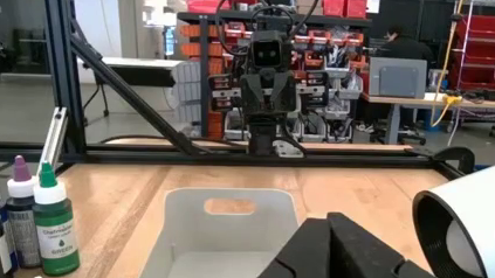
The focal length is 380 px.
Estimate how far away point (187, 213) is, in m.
0.430
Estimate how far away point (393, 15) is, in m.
4.027
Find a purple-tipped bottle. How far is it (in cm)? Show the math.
Position in the image: (21, 201)
Edges: (19, 155), (24, 266)
Size in the image = sqrt((24 - 19)**2 + (266 - 155)**2) = 111 px
True size ~ 11.8 cm
Depth = focal length * true size / size in the image = 380 * 11.8 / 111 = 40.4 cm
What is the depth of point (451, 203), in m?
0.285
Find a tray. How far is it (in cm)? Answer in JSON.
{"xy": [213, 251], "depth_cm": 44.7}
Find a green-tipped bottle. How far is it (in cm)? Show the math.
Position in the image: (52, 207)
Edges: (44, 162), (63, 273)
Size in the image = sqrt((63 - 44)**2 + (273 - 162)**2) = 113 px
True size ~ 11.7 cm
Depth = focal length * true size / size in the image = 380 * 11.7 / 113 = 39.3 cm
